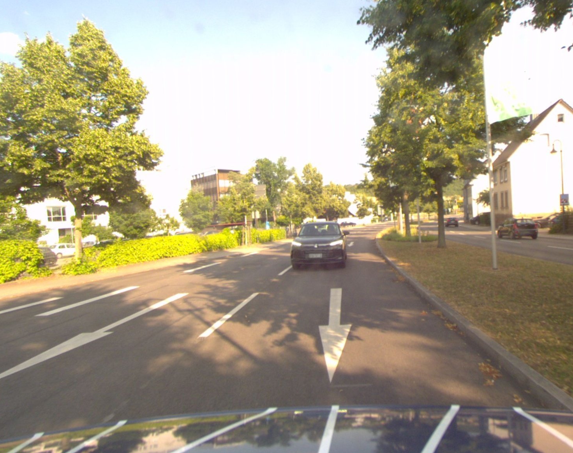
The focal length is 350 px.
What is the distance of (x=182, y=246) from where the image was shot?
1979 cm

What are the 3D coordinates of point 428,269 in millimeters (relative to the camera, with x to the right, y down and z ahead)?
(4327, 1313, 10147)

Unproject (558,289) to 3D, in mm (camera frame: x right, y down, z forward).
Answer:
(5596, 1277, 6514)

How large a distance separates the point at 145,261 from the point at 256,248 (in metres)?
8.82

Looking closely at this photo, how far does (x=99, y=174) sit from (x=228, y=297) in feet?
20.4

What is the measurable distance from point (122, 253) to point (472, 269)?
1398 centimetres

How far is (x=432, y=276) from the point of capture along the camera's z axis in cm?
907

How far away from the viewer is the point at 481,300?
6212 millimetres

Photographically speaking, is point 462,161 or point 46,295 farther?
point 462,161

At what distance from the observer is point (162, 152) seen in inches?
549

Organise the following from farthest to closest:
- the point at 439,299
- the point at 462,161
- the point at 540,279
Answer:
the point at 462,161, the point at 540,279, the point at 439,299

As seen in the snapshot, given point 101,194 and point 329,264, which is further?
point 101,194

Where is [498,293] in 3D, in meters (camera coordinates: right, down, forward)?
(4.26, 1.34, 6.52)

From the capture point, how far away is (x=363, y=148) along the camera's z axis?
16143 mm

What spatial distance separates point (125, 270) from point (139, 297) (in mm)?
6563

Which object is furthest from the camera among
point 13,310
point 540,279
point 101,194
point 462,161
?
point 101,194

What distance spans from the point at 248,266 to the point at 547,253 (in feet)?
42.2

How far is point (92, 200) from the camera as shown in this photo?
15245 millimetres

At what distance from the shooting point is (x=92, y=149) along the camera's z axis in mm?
11925

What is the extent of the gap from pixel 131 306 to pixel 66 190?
245 inches

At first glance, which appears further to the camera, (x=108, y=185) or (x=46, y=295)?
(x=108, y=185)

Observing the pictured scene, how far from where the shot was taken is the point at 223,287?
10.2 meters

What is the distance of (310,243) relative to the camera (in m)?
11.7
